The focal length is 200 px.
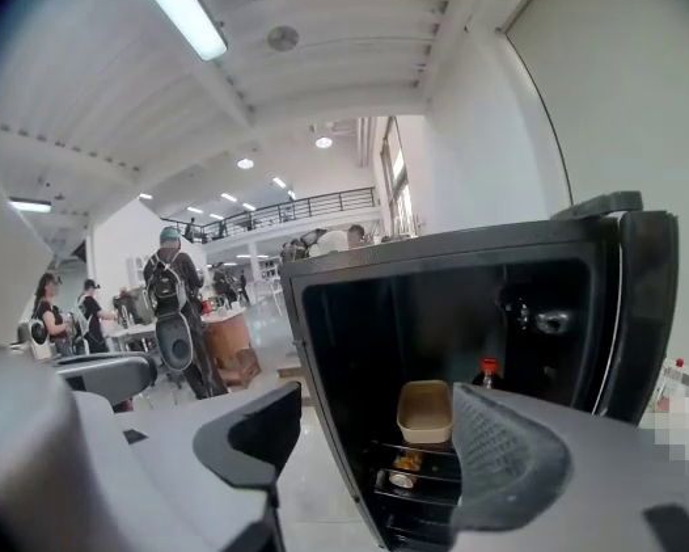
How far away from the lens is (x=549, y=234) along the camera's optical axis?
0.412 feet

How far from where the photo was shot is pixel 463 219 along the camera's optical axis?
5.818ft

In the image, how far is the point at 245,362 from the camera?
2191 millimetres

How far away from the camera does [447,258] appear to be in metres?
0.182

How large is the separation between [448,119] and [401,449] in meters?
2.546

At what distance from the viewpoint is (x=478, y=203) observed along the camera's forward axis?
1.452 m

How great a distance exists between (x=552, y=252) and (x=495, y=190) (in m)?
1.557

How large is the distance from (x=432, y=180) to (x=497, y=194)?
4.438 feet

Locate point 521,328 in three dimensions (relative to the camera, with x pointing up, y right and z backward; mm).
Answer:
(-65, 224, -188)

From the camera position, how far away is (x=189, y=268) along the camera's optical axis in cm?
151.3

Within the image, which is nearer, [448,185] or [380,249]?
[380,249]

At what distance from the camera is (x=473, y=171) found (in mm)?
1426

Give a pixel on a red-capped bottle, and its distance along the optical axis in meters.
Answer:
[486,371], 0.280 meters

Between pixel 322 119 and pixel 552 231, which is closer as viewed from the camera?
pixel 552 231

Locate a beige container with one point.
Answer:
(423, 412)

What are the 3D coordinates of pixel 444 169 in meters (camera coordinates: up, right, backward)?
(1.245, 1.116, -1.961)

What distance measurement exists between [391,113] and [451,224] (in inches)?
62.80

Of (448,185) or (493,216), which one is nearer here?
(493,216)

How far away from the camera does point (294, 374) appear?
202.1 cm
